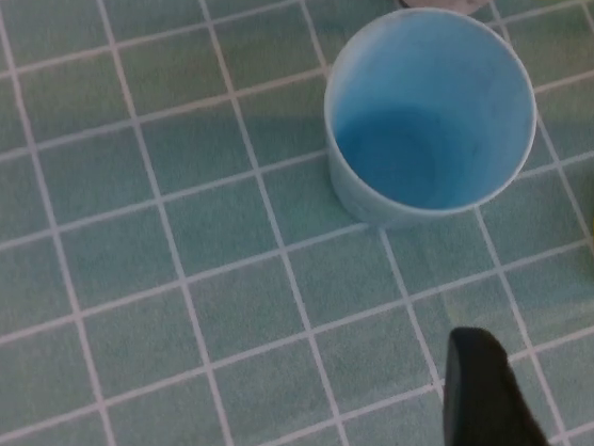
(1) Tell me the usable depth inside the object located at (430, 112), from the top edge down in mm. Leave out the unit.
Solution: 84
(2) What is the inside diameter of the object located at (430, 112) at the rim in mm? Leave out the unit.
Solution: 71
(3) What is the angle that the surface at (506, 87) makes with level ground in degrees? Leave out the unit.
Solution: 81
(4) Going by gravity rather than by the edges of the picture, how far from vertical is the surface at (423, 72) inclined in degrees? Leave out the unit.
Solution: 8
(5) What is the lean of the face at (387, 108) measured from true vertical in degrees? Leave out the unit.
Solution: 15
